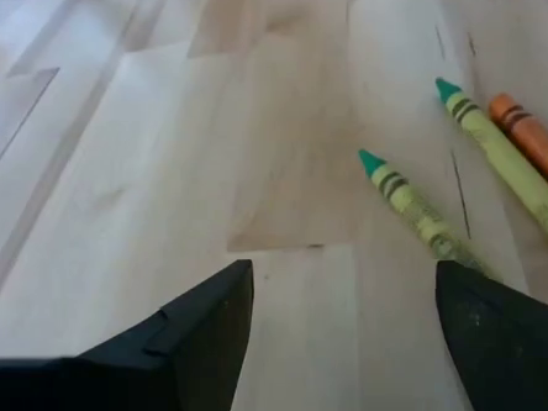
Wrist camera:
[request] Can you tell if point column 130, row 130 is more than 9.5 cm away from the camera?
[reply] Yes.
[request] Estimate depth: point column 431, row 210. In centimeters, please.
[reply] 11.8 cm.
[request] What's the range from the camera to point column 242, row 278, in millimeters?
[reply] 93 mm.
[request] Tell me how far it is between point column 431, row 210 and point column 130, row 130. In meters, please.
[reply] 0.141 m.
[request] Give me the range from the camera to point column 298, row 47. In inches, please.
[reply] 7.7 in.
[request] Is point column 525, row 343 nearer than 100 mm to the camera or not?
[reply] Yes.
